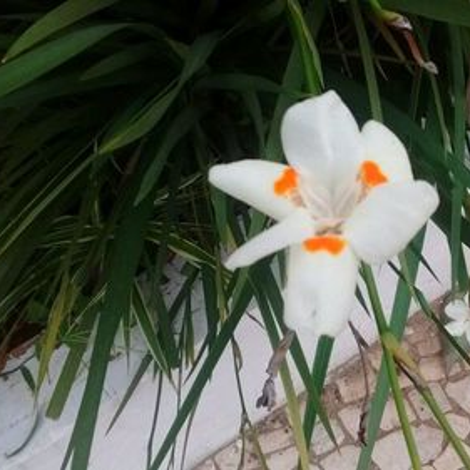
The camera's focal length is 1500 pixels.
**What gripper opening do I need for the white petal @ [323, 141]?
Options: 167 mm | 23 mm | 87 mm | 45 mm**
23 mm

**Give your best guess for how wide the large white flower @ [328, 208] is.
Options: 68 mm | 105 mm**
68 mm

**How far from the camera would you say the white petal @ [323, 141] is?
Options: 777 mm | 451 mm**
451 mm

